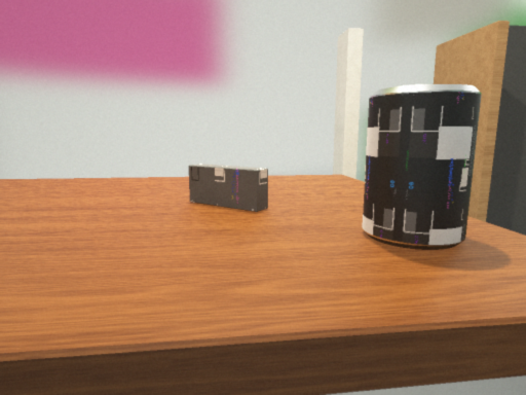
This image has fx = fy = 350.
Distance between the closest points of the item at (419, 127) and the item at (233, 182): 11.2 cm
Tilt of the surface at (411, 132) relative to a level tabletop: 90 degrees
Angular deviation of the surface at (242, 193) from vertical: 0 degrees
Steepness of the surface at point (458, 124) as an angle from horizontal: 90 degrees
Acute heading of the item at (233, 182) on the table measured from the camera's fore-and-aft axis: 56 degrees
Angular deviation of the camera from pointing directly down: 80 degrees
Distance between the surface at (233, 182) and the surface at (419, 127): 19.7 cm
